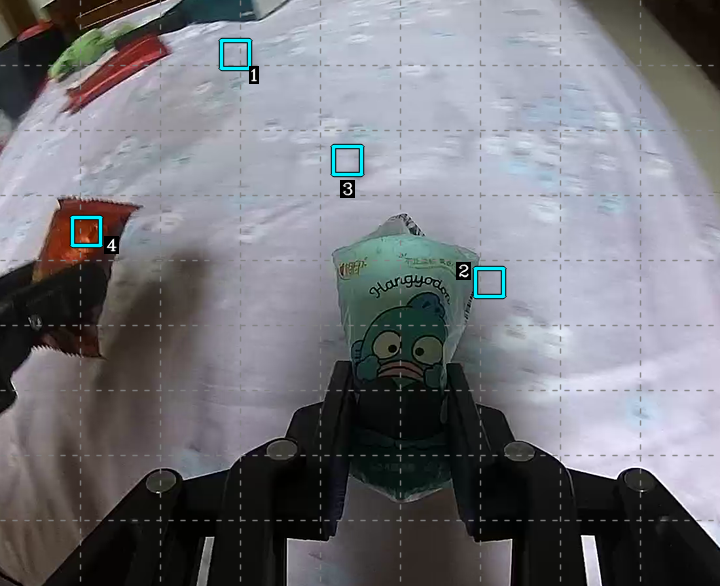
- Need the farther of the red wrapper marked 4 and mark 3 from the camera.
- Mark 3 lies farther out.
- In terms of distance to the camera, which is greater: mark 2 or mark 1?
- Mark 1.
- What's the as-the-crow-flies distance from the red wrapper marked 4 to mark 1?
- About 362 millimetres.
